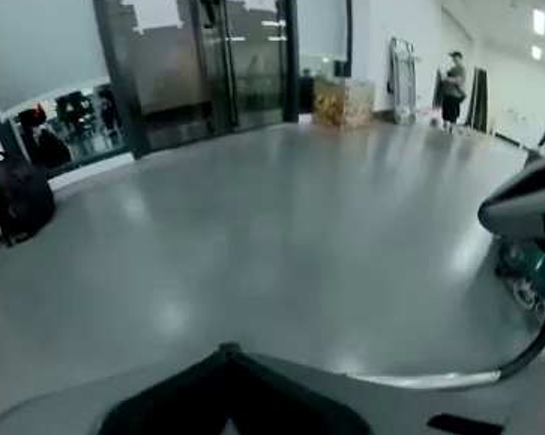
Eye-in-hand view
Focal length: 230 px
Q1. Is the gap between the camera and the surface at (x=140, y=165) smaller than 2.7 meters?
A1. Yes.

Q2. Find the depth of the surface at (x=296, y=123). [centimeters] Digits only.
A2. 250.4

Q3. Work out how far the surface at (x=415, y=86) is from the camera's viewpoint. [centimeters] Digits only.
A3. 298.1

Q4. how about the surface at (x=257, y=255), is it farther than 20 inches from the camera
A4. Yes.

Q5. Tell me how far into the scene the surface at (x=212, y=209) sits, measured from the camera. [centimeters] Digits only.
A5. 99.2

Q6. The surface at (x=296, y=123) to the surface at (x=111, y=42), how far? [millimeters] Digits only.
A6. 1917

